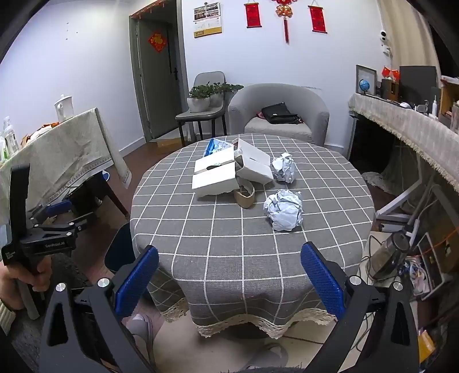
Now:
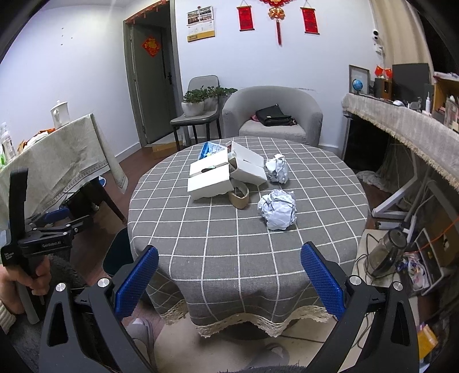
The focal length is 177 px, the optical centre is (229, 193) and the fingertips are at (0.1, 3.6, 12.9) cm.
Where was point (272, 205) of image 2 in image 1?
[278, 205]
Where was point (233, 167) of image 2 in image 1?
[239, 165]
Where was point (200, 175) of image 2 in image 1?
[205, 172]
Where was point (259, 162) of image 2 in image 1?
[266, 161]
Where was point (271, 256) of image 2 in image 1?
[276, 258]
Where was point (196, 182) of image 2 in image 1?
[201, 180]
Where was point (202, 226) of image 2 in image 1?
[206, 225]
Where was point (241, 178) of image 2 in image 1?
[247, 177]
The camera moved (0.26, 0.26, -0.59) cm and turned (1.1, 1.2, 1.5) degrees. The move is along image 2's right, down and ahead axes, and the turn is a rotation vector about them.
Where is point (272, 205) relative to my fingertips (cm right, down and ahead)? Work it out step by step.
In image 1: (278, 205)
Lens distortion: small
Without the rotation = (278, 205) rotated by (-1.1, -1.2, -1.5) degrees = (274, 207)
Parallax in x = 274 - 272 = 2 px, too small to triangulate
Depth by eye ≈ 22.1 cm
Right of the camera = (x - centre x) × depth / focal length = (272 - 229) × 22.1 / 177 = 5.4 cm
Down from the camera = (y - centre y) × depth / focal length = (205 - 193) × 22.1 / 177 = 1.5 cm
From the fingertips = (right, down, depth) - fingertips = (5.4, 1.5, 22.1) - (0.1, 3.6, 12.9) = (5.3, -2.1, 9.2) cm
Between the fingers? no
